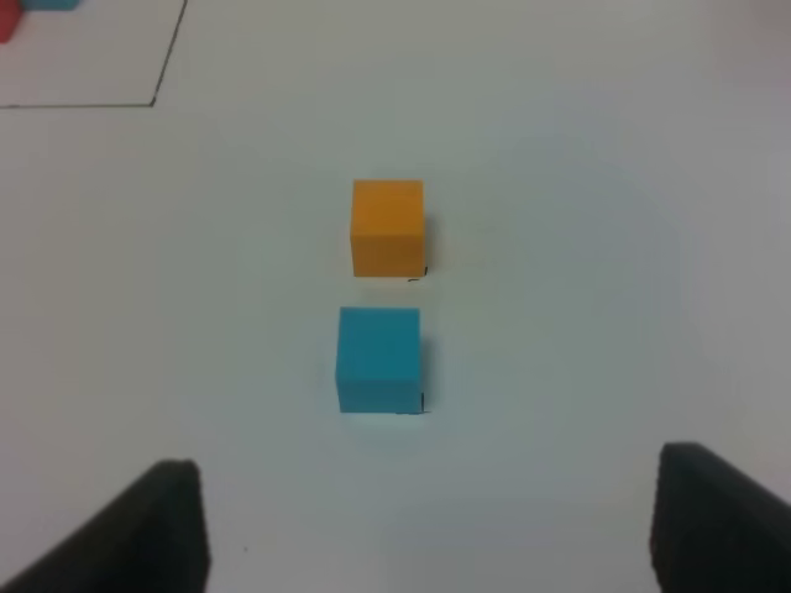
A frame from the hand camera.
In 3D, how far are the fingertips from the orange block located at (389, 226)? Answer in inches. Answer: roughly 12 inches
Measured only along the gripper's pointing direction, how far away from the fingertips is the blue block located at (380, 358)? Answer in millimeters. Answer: 229 millimeters along the approach axis.
